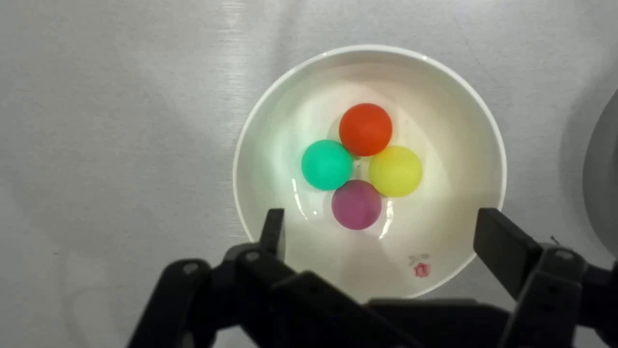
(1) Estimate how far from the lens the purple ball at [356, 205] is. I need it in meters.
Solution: 0.269 meters
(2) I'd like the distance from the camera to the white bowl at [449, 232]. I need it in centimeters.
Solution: 25.0 centimeters
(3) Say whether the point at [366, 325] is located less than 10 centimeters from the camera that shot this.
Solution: yes
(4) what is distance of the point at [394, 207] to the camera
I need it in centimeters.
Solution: 29.7 centimeters
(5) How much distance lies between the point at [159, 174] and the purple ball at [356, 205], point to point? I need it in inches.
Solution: 7.1 inches
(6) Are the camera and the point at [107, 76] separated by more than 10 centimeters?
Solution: yes
